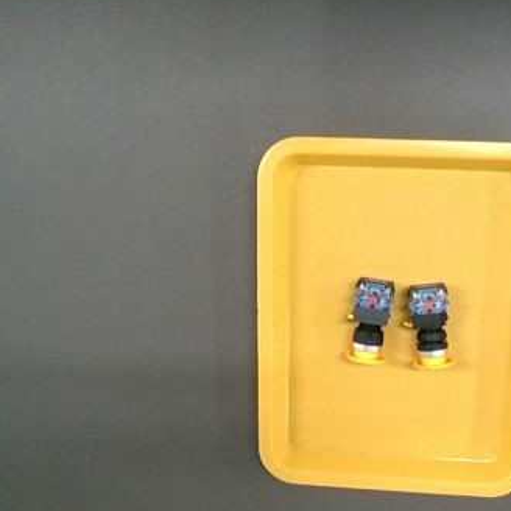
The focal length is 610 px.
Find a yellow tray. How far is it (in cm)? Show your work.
Location: (402, 211)
Edge pixels: (394, 490), (410, 140)
Span in pixels = √((410 - 394)² + (490 - 140)²) = 350 px
True span ≈ 33.6 cm
Depth = focal length · true span / span in pixels = 610 · 33.6 / 350 = 58.6 cm
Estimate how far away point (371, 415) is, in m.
0.61
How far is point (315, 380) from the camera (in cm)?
61.0
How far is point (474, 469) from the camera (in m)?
0.61
